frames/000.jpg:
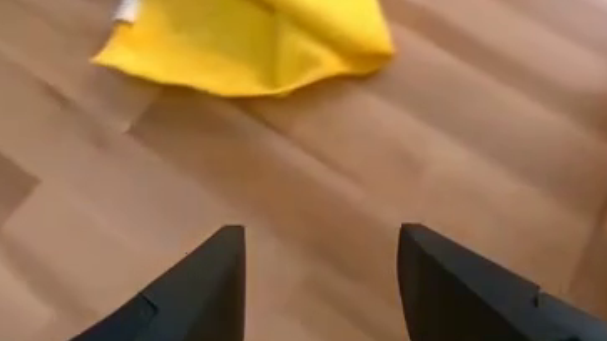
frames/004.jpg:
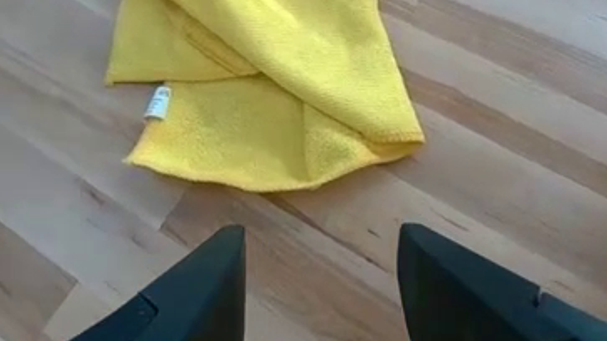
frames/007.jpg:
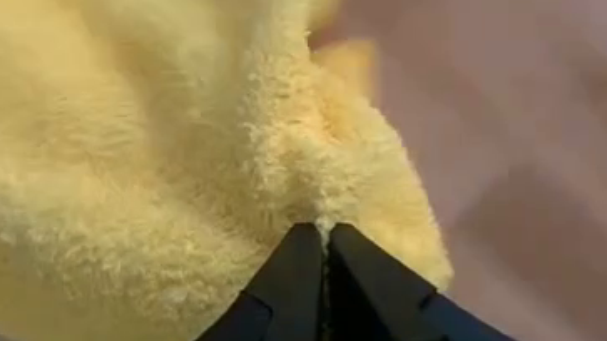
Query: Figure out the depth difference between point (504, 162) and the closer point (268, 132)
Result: Point (504, 162) is farther by 9.7 centimeters.
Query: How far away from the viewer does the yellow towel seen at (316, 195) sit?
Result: It's about 11.7 centimeters away.
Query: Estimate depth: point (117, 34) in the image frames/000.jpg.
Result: Roughly 28.7 centimeters.
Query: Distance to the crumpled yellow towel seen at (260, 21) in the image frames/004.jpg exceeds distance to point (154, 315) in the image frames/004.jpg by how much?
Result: Around 22.1 centimeters, I think.
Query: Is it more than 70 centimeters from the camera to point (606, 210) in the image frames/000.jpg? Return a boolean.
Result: false
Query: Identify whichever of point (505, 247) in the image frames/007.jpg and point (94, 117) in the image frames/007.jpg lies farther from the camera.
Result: Point (505, 247) in the image frames/007.jpg sits farther back.
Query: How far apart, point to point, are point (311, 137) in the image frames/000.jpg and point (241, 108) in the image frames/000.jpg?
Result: approx 4.1 centimeters
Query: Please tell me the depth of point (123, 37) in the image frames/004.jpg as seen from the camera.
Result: Somewhere near 32.4 centimeters.
